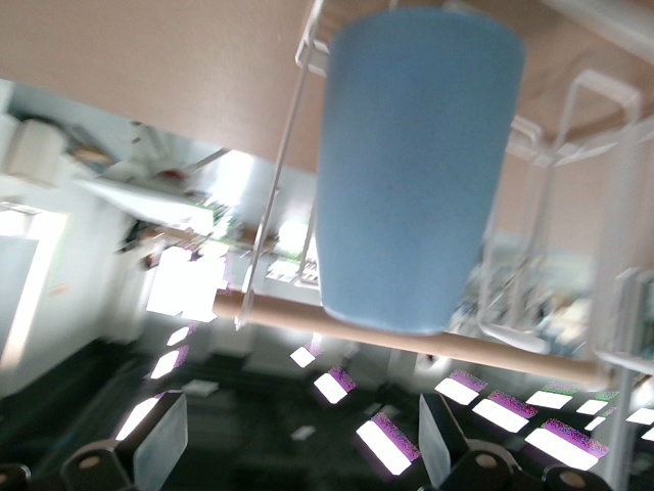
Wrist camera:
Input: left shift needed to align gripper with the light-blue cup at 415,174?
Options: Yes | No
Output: No
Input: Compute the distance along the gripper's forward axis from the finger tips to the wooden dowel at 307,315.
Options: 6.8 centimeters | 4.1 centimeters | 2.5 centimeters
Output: 2.5 centimeters
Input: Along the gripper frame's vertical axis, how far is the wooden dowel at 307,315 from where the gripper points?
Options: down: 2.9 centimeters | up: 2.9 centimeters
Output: up: 2.9 centimeters
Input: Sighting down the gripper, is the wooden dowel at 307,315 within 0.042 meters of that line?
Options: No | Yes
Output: Yes
